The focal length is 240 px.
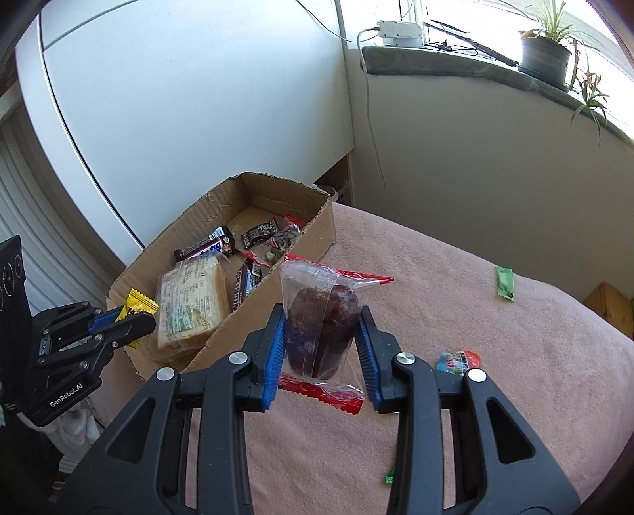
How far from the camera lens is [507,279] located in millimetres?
211

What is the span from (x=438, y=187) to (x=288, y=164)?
40.3 centimetres

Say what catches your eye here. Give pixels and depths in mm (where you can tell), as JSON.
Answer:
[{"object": "dark brown cake", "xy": [323, 329], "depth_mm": 97}, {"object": "colourful little packet", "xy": [458, 361], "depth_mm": 164}, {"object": "pink-covered tabletop", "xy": [541, 370]}]

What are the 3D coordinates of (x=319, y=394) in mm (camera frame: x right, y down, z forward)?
(1, 68, 100)

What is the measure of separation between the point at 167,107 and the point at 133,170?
101mm

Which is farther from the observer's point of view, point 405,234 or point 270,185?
point 270,185

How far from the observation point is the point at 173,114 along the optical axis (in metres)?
0.27

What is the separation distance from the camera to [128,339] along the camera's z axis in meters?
0.12

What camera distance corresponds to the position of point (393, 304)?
0.23 metres

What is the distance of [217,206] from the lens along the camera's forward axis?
322 mm

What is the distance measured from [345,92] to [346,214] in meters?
0.46

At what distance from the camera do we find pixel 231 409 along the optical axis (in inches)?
2.13

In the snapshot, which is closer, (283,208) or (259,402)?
(259,402)

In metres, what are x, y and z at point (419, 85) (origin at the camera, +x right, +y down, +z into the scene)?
(0.239, -0.388, 0.444)

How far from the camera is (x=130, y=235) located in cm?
27.8

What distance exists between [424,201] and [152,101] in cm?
68.7

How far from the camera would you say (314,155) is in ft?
1.89

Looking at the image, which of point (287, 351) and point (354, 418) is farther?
point (354, 418)
